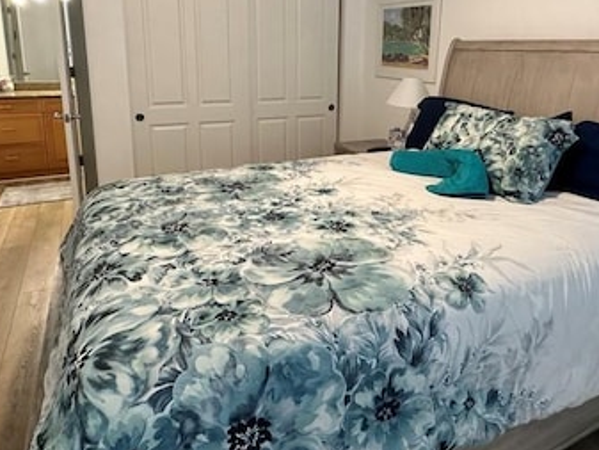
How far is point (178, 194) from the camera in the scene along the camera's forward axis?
1.83 meters

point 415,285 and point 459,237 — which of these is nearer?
point 415,285

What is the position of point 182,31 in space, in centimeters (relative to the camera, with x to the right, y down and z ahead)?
(-84, -142, 318)

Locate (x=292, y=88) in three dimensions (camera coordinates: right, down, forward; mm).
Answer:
(-49, -1168, 3680)

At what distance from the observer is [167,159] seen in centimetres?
345

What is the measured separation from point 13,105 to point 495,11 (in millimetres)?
4598

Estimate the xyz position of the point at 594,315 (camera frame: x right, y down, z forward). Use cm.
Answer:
(89, 27, 133)

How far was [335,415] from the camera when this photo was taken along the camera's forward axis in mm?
1050

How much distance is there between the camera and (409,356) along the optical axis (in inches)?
43.5

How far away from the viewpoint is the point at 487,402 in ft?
4.10

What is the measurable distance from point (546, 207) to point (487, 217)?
0.97ft

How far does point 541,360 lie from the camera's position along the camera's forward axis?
129cm

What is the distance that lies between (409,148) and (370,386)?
5.45 ft

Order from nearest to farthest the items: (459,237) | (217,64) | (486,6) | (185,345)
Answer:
(185,345)
(459,237)
(486,6)
(217,64)

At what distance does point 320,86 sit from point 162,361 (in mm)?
3209

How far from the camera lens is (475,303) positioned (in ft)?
3.84

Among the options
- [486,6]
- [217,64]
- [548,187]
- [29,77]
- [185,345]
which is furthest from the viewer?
[29,77]

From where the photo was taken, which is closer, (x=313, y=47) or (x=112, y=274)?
(x=112, y=274)

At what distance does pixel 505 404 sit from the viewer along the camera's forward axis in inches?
50.4

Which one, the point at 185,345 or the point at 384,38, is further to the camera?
the point at 384,38

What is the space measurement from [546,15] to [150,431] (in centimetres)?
251

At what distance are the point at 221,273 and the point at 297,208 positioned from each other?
0.53 meters

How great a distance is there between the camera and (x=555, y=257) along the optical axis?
4.26 ft
